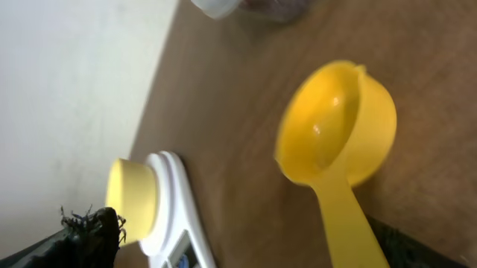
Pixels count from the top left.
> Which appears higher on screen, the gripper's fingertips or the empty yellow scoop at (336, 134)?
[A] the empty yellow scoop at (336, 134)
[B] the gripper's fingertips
[A] the empty yellow scoop at (336, 134)
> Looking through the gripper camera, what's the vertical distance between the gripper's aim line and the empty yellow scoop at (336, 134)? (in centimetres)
up by 1 cm
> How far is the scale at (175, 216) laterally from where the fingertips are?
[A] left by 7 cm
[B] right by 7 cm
[A] left by 7 cm
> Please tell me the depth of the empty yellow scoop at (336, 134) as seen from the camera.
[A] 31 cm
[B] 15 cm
[B] 15 cm
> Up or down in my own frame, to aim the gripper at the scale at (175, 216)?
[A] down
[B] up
[A] down
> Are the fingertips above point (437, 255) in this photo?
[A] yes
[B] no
[A] yes
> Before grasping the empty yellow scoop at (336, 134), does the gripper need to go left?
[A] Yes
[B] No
[B] No
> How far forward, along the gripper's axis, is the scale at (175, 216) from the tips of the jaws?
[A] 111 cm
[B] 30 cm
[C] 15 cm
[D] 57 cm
[C] 15 cm
